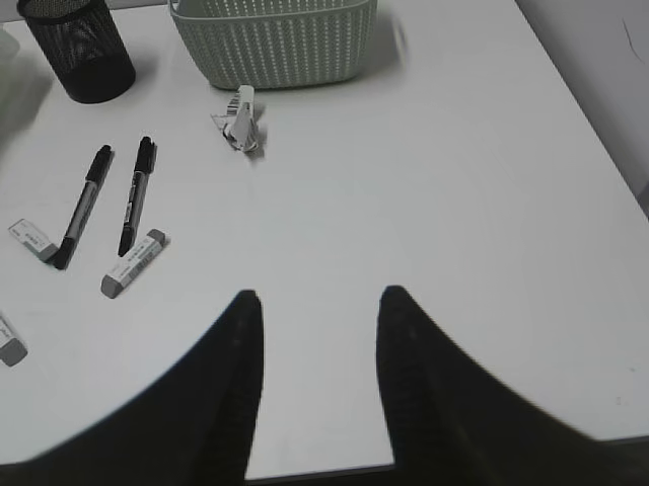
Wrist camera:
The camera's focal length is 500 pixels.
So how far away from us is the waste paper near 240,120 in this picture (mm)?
Around 450 mm.

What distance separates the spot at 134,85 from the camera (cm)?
Around 53.4 cm.

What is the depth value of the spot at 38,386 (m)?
Around 0.343 m.

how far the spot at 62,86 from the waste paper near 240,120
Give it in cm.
Around 23.4 cm.

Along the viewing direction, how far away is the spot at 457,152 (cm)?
Around 44.3 cm.

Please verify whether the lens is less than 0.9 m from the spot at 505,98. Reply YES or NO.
YES.

